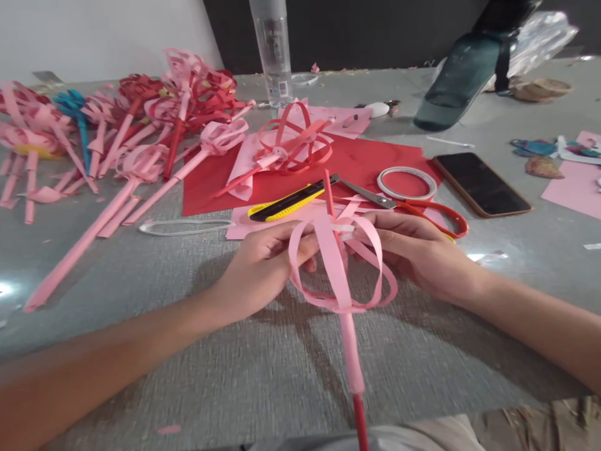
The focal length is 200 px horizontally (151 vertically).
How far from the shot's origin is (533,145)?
35.3cm

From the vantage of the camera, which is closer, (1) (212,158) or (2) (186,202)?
(2) (186,202)

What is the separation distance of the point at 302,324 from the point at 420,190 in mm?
298

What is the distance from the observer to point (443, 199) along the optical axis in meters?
0.294

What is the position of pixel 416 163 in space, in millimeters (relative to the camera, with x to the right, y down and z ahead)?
(203, -145, 339)

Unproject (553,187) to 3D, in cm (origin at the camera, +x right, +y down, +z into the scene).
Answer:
(40.4, -8.0, 30.0)

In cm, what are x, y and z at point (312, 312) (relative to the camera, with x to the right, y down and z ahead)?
(1.3, 12.5, 21.3)

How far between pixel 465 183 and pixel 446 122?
16.5 cm

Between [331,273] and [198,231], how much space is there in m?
0.219

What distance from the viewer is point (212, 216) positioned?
29.6 cm

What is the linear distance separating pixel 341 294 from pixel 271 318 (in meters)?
0.112

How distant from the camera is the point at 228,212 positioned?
297mm

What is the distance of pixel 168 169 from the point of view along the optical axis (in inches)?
13.42

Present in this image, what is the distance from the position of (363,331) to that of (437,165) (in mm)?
354

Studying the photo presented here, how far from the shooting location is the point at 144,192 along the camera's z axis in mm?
331

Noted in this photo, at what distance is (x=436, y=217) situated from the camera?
0.892 feet

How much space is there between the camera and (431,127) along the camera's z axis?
1.308 feet

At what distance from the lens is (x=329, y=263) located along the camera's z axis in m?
0.143

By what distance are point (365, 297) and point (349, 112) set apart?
481mm

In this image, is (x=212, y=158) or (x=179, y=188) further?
(x=212, y=158)
